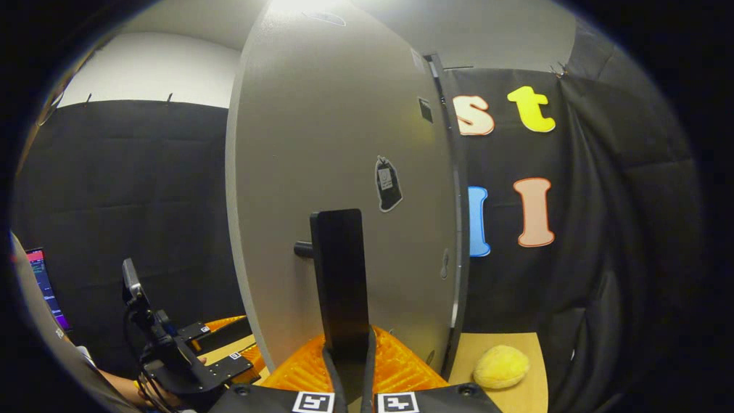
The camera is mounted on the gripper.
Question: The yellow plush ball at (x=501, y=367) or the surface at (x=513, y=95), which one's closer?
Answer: Comparing the surface at (x=513, y=95) with the yellow plush ball at (x=501, y=367), the nearer to the camera is the yellow plush ball at (x=501, y=367).

